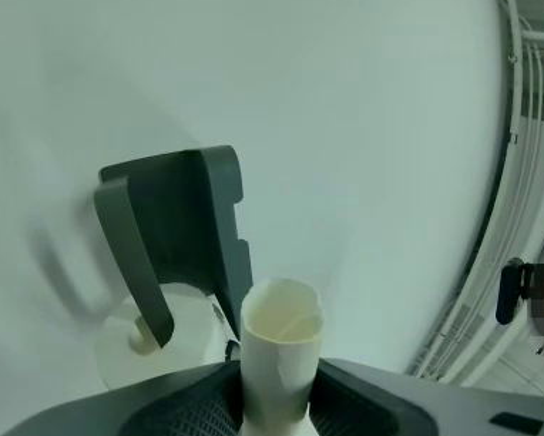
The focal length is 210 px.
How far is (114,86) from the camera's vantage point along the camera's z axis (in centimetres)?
14.3

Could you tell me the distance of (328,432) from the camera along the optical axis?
0.200ft

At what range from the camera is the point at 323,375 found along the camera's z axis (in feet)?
0.222

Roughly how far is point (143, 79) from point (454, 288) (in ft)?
5.153

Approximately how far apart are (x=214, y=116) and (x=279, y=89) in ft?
0.245

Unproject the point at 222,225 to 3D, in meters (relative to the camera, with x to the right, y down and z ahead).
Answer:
(-0.030, 0.004, 0.131)

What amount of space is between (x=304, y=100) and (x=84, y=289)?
30.2 centimetres

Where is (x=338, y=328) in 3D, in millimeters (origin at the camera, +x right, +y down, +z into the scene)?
(147, 236, 415)

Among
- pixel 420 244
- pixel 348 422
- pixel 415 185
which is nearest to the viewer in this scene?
pixel 348 422

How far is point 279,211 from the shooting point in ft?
0.843

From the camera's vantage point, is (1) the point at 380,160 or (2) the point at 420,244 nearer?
(1) the point at 380,160

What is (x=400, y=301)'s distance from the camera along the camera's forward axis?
1.796 ft

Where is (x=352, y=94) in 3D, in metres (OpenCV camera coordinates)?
(0.101, -0.161, 0.259)

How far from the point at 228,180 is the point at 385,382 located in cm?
12.2

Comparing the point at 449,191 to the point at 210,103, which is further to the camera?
the point at 449,191

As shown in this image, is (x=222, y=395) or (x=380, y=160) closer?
(x=222, y=395)

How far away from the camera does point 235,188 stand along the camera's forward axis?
128 millimetres

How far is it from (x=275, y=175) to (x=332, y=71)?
0.145 metres

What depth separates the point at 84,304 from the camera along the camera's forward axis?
16.6 centimetres

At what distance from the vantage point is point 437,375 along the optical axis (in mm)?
1199

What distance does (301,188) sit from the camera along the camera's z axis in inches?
10.31

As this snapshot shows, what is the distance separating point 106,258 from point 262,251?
6.78 inches

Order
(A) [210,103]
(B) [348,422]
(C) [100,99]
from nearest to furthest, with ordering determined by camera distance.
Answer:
(B) [348,422], (C) [100,99], (A) [210,103]
